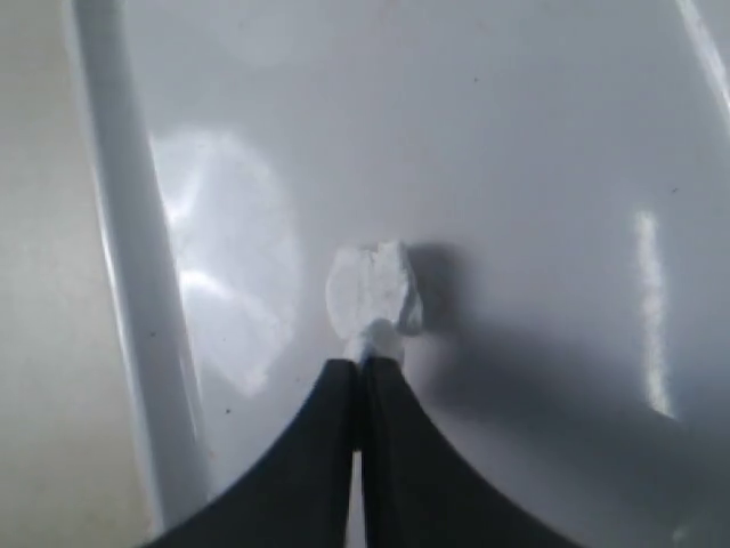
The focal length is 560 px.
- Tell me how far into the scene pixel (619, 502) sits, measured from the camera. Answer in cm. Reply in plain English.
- The distance from the camera to pixel (619, 502) is 13.8 cm.
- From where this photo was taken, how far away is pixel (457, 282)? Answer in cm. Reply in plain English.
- The picture puts pixel (457, 282) at a depth of 15.6 cm.
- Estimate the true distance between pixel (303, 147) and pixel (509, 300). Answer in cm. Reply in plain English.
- The distance from pixel (303, 147) to pixel (509, 300) is 7.8 cm.
